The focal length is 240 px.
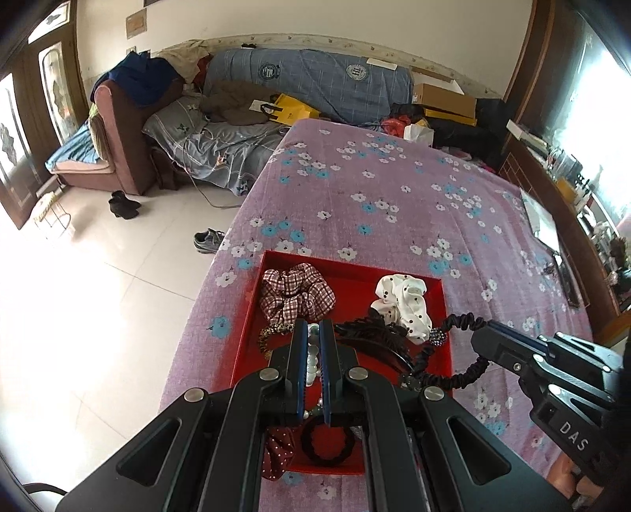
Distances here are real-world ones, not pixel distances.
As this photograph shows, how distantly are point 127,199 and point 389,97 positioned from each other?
1.852 m

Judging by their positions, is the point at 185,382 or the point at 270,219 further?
the point at 270,219

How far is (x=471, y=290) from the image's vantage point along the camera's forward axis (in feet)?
1.087

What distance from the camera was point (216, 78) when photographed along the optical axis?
1.243 metres

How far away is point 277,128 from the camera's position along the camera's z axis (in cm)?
121.3

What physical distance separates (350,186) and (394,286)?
0.793ft

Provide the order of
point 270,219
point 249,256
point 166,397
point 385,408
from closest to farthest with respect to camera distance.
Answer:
point 385,408
point 166,397
point 249,256
point 270,219

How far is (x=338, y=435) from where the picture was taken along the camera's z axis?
203 millimetres

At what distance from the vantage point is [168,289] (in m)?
1.066

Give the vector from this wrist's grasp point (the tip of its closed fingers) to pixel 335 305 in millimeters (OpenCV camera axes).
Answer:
(26, 16, 159)

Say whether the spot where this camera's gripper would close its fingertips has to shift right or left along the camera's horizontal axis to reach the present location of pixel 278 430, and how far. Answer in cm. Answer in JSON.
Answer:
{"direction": "left", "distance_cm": 3.1}

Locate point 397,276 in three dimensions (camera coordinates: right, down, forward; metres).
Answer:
(0.099, 0.015, 0.276)

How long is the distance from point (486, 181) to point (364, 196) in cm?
44.6

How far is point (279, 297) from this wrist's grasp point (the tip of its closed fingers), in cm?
14.0

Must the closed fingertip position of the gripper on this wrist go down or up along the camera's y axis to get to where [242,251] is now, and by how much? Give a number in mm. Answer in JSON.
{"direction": "up", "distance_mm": 51}

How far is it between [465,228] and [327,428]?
16.93 inches

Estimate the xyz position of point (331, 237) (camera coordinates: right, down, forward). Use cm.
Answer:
(2.5, -3.8, 35.5)

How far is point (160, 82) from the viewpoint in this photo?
97.3 cm

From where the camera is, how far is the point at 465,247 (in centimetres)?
38.4

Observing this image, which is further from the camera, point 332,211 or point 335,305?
point 332,211

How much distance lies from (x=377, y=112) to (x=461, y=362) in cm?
148.3

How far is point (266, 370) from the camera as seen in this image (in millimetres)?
80

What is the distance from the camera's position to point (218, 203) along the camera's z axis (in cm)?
141.7

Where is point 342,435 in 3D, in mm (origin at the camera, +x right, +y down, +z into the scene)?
(29, 178, 203)

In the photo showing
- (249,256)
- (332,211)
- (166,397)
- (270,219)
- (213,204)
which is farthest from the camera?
(213,204)

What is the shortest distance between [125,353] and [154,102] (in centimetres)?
148.0

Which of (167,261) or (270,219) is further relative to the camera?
(167,261)
